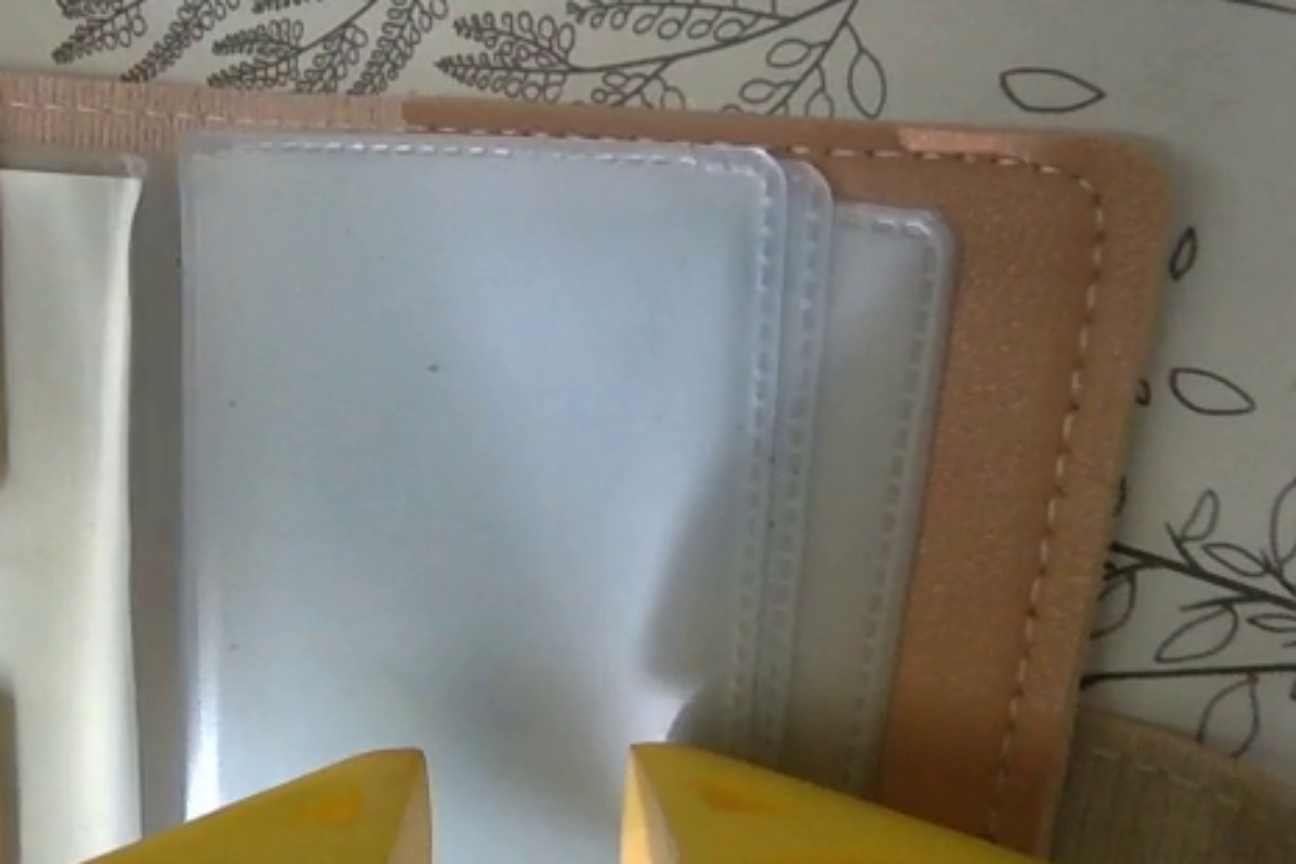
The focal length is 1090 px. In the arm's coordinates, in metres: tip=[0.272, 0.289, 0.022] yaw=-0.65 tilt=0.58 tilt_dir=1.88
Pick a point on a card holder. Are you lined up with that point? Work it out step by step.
Card holder: pixel (458, 444)
Where the gripper would land: (561, 775)
Offset right in the picture ≈ -0.008 m
Offset up in the picture ≈ 0.030 m
Picture right, in the arm's axes = (cos(yaw), sin(yaw)) = (cos(-0.65), sin(-0.65)) = (0.796, -0.605)
Picture up, in the arm's axes = (-sin(yaw), cos(yaw)) = (0.605, 0.796)
Move = offset right × picture right + offset up × picture up = -0.008 × (0.796, -0.605) + 0.030 × (0.605, 0.796) = (0.012, 0.029) m
New position = tip + move = (0.272, 0.289) + (0.012, 0.029) = (0.284, 0.318) m
Distance to move = √(0.012² + 0.029²) = 0.031 m
Lined up (within 0.02 m)? 0.031 ≥ 0.02, so no
